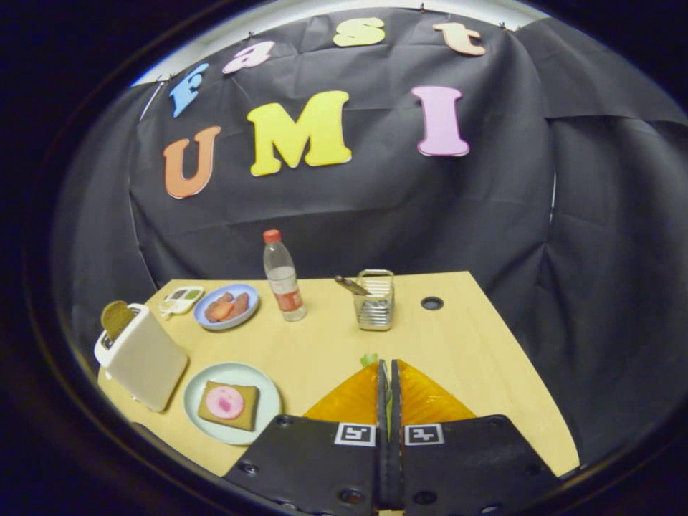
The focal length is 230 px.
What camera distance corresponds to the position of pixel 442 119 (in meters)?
0.55

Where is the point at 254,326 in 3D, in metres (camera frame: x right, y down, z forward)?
(-0.226, 0.185, 0.512)

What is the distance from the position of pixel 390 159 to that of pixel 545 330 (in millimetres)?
897

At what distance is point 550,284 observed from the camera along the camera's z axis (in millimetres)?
553

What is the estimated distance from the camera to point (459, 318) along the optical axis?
1.444ft

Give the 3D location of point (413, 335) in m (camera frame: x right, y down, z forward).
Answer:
(0.134, 0.178, 0.422)

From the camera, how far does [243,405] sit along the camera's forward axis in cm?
26.2

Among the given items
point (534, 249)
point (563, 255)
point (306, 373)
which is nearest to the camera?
point (306, 373)

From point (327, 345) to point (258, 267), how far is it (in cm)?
54.4

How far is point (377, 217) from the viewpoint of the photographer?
0.73 meters

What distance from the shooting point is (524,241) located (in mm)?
612

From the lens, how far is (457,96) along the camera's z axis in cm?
49.2

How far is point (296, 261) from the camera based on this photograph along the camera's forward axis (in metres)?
0.83

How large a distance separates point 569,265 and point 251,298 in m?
0.98

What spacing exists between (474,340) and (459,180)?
558mm

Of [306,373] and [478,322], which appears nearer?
[306,373]

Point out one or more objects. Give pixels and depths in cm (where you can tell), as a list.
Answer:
- table (473, 344): 35.8 cm
- greens (368, 357)

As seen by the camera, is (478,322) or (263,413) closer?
(263,413)
